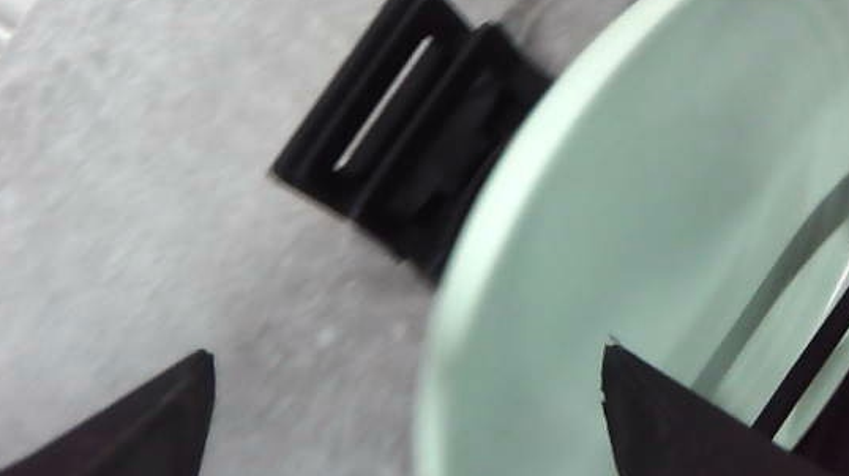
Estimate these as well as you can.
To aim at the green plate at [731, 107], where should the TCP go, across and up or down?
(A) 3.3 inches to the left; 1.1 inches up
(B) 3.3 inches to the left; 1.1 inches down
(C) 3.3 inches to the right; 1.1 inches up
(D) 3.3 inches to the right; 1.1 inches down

C

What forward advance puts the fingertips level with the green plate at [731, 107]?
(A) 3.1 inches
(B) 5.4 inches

A

